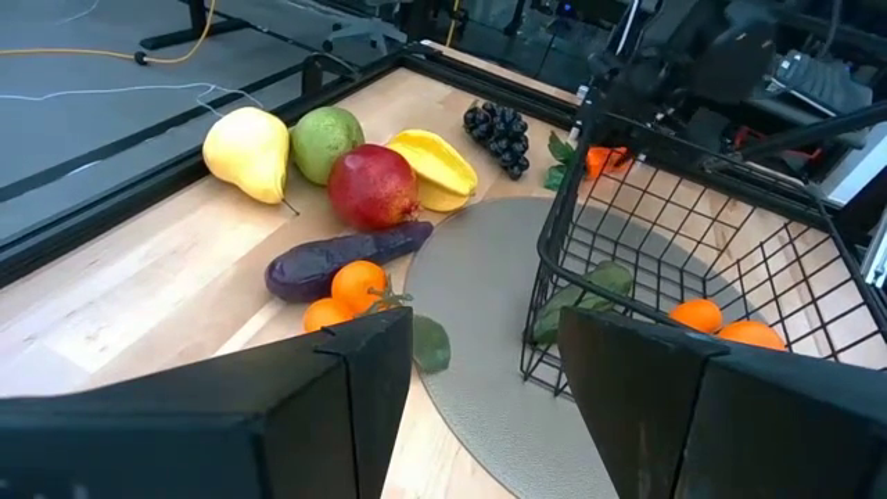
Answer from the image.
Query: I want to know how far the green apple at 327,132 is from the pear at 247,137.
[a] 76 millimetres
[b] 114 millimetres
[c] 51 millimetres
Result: a
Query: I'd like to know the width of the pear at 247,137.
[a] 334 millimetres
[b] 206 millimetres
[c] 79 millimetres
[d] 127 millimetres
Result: c
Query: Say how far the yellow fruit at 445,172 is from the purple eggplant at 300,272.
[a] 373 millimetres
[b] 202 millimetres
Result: b
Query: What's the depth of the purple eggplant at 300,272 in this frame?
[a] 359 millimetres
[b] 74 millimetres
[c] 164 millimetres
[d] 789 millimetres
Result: a
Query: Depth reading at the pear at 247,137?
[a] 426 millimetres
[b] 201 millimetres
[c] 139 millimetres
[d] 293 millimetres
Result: a
